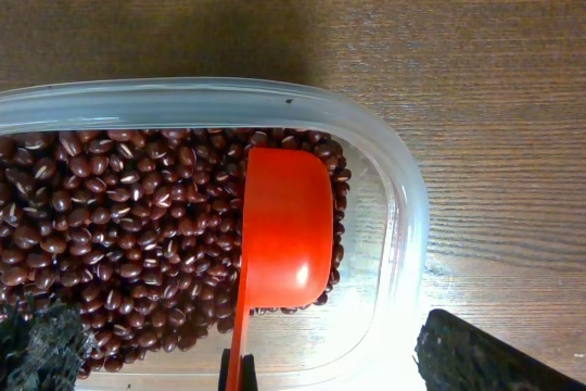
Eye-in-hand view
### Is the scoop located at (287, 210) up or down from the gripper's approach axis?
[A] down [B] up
B

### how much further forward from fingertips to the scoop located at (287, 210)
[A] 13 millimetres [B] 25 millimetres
B

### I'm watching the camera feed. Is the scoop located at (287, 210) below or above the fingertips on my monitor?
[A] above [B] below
A

